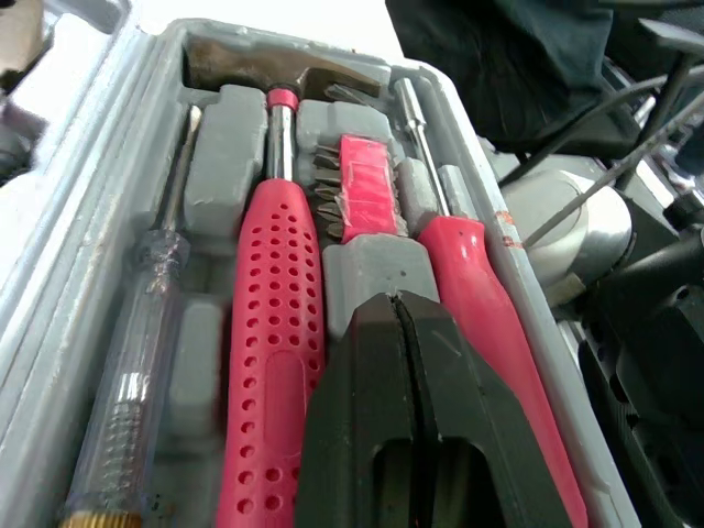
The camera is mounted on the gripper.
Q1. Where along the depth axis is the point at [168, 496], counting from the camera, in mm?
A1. ~83 mm

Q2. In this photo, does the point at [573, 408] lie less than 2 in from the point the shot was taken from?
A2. Nope

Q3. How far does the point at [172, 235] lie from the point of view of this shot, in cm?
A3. ~11.1 cm

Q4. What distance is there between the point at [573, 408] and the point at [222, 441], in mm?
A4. ~80 mm

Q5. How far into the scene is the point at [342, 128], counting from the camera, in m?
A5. ~0.152 m

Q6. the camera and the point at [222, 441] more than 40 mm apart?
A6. Yep

